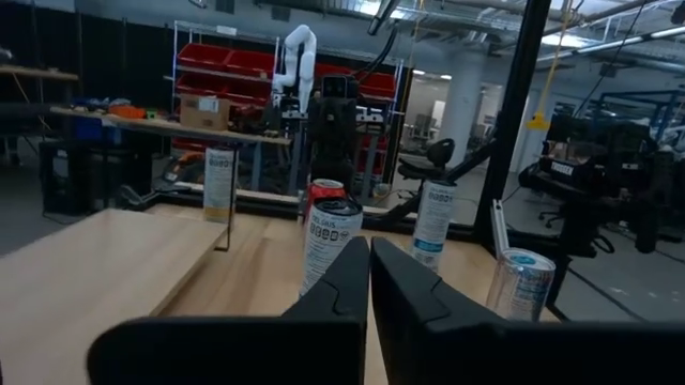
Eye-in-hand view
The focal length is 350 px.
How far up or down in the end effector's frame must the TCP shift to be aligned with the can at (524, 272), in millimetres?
You'd move 134 mm down.

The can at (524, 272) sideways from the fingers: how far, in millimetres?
Roughly 170 mm right.

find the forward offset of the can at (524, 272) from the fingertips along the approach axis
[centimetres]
20.3 cm from the fingertips.

